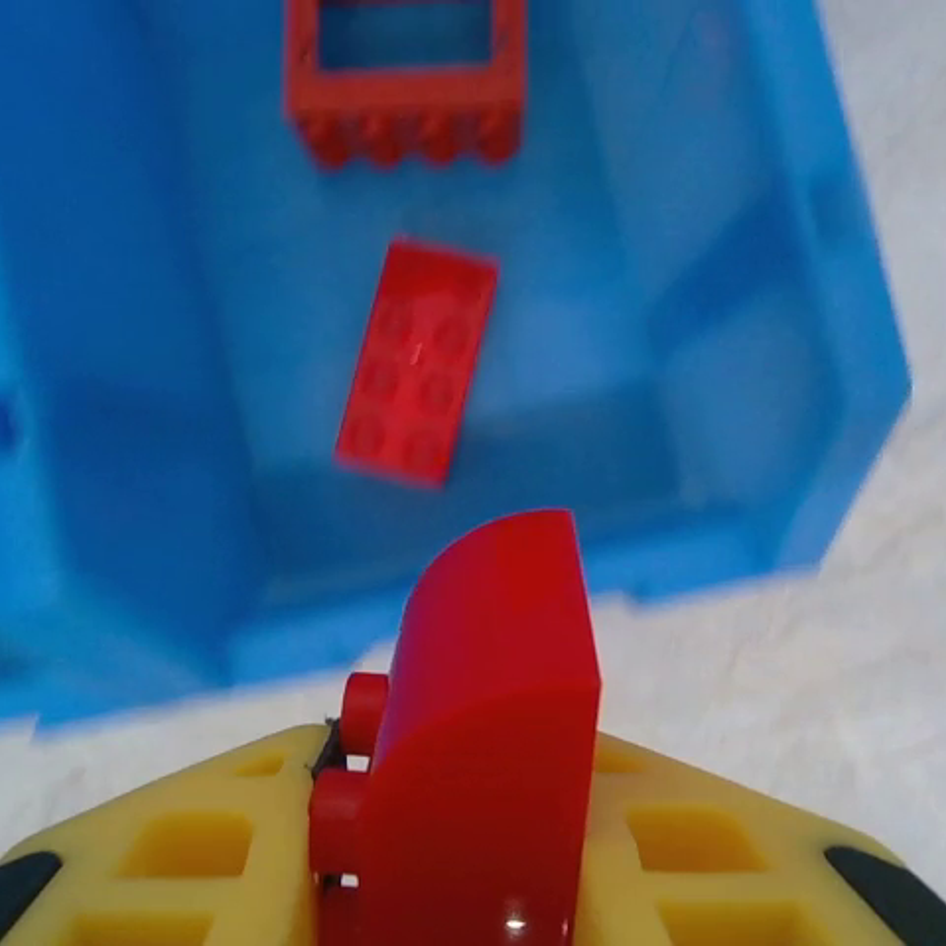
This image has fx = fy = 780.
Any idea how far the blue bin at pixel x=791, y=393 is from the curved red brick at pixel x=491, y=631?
Measured in 3D, the distance from the blue bin to the curved red brick at pixel x=491, y=631 is 4.1 in.

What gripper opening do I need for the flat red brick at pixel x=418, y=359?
The width of the flat red brick at pixel x=418, y=359 is 1.2 in.

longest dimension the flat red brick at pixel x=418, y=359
The true length of the flat red brick at pixel x=418, y=359, not its pixel size, is 2.6 in.

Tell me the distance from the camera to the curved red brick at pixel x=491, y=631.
The curved red brick at pixel x=491, y=631 is at a depth of 2.5 in.

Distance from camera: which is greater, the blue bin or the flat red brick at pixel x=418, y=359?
Of the blue bin and the flat red brick at pixel x=418, y=359, the one sitting further away is the flat red brick.

